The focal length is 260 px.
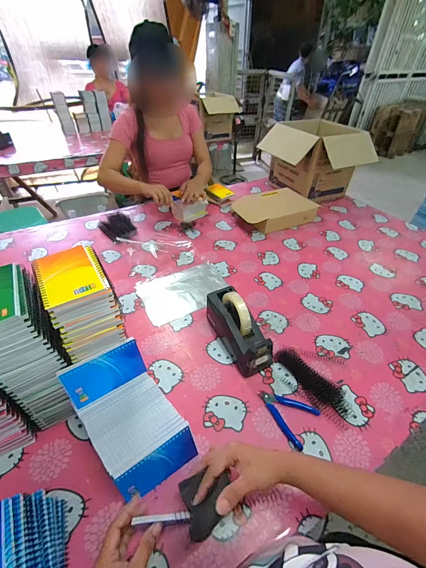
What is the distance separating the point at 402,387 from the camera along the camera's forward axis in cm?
57.6

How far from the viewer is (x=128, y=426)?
1.443 ft

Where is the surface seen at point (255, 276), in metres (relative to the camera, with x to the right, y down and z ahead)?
(0.138, -0.024, 0.842)

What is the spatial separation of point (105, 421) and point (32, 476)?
0.16m

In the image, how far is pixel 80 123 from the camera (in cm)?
220.3

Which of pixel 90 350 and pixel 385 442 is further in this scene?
pixel 385 442

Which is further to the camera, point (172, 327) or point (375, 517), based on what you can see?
point (172, 327)

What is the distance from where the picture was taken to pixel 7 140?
6.127 ft

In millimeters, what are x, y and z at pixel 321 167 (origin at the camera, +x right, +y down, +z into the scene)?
(478, -509, 1127)

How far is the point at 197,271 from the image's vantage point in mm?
857

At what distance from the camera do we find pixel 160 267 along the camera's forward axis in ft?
2.85

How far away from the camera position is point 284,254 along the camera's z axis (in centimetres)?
93.7

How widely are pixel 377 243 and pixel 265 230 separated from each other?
43.6cm

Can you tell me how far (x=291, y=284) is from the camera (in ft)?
2.67

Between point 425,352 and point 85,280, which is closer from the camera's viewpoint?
point 85,280

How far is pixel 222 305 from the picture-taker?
0.62 metres

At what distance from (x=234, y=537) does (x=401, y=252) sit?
102.1cm

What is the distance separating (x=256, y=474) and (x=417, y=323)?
24.95 inches

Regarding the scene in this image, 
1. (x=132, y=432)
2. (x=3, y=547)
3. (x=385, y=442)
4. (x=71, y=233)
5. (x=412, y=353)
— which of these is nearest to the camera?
(x=3, y=547)

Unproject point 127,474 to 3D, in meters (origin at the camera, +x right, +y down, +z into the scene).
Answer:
(-0.131, 0.294, 0.395)

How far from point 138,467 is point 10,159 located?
2273 millimetres

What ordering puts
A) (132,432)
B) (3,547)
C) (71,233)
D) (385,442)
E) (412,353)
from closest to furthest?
1. (3,547)
2. (132,432)
3. (385,442)
4. (412,353)
5. (71,233)

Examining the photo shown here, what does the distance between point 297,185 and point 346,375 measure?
942 millimetres
